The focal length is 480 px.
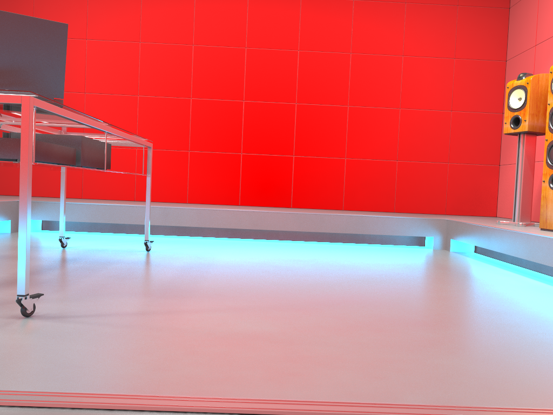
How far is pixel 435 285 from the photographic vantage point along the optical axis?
2.31 m

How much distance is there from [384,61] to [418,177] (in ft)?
3.78

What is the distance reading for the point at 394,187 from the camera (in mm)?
4624

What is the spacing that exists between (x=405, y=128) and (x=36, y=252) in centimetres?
335

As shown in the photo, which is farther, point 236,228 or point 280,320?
point 236,228

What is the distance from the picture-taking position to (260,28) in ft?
14.9

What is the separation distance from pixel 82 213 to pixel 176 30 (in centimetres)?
196

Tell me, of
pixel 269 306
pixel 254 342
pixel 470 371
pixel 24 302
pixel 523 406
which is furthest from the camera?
pixel 269 306

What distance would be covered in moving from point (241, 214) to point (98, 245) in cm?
110

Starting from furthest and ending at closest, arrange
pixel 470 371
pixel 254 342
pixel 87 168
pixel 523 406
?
pixel 87 168 > pixel 254 342 > pixel 470 371 > pixel 523 406

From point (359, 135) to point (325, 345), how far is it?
11.5 feet

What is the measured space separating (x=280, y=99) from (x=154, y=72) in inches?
47.6

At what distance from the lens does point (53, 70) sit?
1.70m

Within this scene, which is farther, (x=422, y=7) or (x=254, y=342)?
(x=422, y=7)

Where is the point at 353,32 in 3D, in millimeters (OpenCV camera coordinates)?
(732, -1667, 4556)

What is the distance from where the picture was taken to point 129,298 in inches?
70.3

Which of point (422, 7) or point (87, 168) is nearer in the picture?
point (87, 168)

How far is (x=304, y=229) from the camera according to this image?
3817 millimetres

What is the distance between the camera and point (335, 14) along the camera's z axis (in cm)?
454

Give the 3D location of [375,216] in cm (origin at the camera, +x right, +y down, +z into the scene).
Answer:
(79, 7, 382)

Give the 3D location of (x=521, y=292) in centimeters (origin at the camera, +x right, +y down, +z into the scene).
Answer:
(114, 40, 223)

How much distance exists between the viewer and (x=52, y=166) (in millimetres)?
1677

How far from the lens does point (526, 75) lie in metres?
3.28
